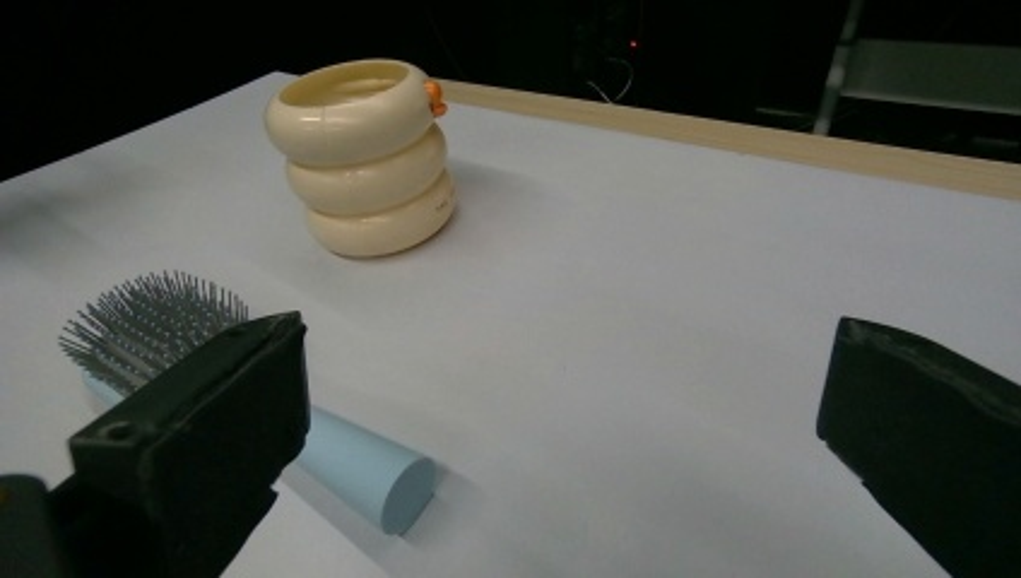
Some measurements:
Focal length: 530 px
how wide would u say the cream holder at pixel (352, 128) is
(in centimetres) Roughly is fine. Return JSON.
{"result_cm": 10}
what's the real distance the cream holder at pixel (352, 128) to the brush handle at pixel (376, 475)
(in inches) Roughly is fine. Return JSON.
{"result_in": 7}
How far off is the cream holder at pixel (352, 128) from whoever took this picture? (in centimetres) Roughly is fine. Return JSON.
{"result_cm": 28}
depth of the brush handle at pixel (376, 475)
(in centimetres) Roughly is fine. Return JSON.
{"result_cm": 19}
